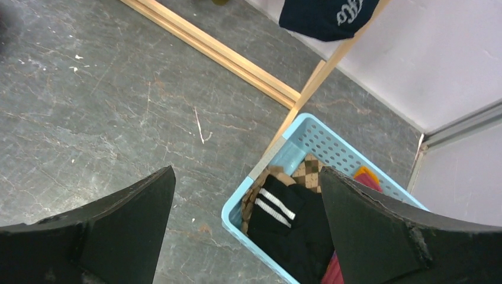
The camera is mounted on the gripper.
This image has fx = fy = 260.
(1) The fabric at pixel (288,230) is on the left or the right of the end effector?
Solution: right
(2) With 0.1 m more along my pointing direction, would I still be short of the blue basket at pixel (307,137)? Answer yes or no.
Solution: yes
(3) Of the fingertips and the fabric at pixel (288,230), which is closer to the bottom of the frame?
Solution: the fabric at pixel (288,230)
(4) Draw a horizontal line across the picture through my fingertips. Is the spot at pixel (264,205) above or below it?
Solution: below
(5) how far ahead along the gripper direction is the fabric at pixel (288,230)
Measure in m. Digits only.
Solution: 0.048
